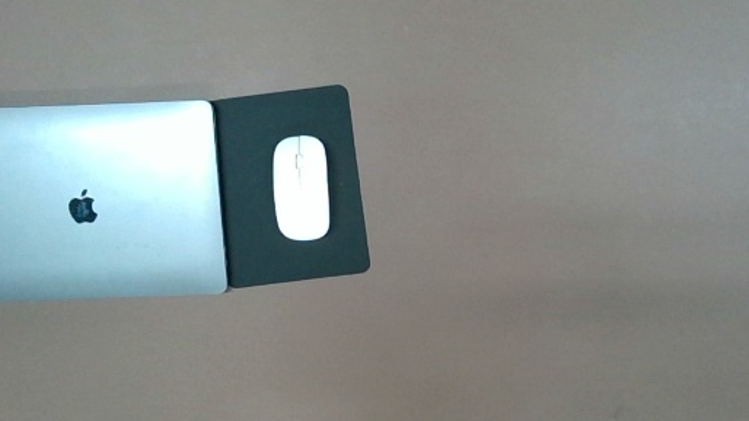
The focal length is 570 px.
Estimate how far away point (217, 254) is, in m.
0.623
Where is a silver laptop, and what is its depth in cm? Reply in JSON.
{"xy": [75, 200], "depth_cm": 61.0}
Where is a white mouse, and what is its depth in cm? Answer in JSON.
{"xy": [302, 188], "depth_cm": 61.5}
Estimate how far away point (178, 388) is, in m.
0.653
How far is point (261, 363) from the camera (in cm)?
65.2
